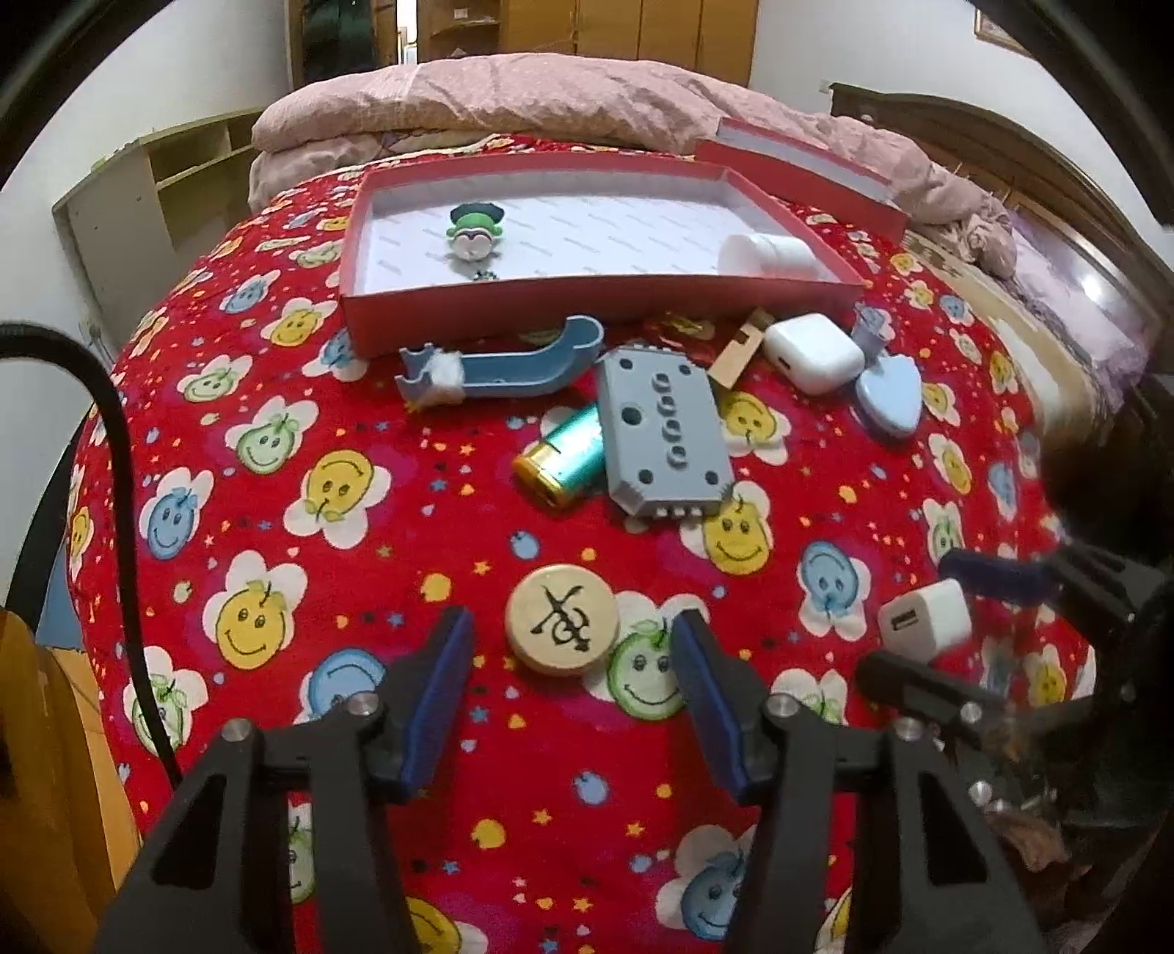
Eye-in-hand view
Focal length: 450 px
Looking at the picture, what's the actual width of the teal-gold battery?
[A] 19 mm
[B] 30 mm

[B]

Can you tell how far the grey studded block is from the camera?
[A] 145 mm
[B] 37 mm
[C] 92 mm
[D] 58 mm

[A]

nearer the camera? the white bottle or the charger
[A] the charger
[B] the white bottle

[A]

